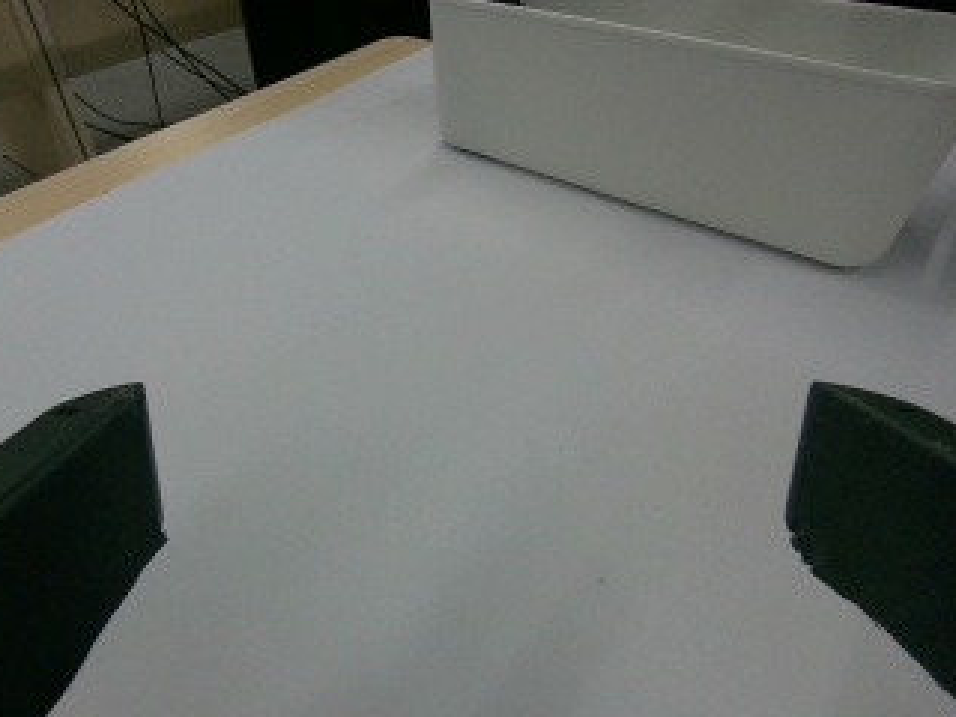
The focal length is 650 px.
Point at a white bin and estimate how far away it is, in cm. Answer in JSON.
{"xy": [763, 115], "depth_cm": 29.6}
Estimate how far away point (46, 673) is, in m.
0.067
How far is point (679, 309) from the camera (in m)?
0.306
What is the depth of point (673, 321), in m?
0.299
